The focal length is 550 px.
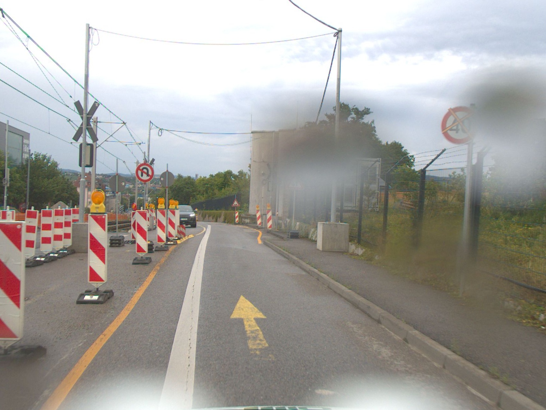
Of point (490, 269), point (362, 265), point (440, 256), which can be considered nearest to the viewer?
point (490, 269)

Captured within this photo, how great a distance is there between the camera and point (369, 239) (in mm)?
18377

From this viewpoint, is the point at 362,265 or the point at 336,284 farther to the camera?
the point at 362,265

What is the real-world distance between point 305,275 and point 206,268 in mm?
2482

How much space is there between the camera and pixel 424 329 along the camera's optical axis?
21.2 feet

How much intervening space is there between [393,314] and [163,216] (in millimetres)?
11783

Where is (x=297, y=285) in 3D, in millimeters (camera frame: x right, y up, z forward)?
(468, -1476, 10638)

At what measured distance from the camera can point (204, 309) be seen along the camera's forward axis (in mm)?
8014

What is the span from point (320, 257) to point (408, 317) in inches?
337

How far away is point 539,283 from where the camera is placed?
790 cm

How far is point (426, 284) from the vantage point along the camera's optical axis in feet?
34.2

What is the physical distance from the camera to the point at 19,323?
4.95 m

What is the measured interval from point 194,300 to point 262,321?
1.88 metres

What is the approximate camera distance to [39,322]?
5.02 meters

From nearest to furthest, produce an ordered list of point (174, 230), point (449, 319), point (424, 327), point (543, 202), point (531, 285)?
point (424, 327) → point (449, 319) → point (531, 285) → point (543, 202) → point (174, 230)

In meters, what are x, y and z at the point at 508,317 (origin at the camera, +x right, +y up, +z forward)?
(3.11, -1.41, 7.35)

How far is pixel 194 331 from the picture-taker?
672 centimetres

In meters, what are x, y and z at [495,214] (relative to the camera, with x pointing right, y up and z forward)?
(6.05, -0.24, 15.14)

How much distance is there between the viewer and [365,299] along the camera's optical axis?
27.5ft

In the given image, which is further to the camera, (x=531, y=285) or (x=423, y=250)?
(x=423, y=250)

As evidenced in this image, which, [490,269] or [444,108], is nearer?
[444,108]

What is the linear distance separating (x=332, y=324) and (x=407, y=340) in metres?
1.21

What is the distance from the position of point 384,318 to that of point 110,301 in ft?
13.7
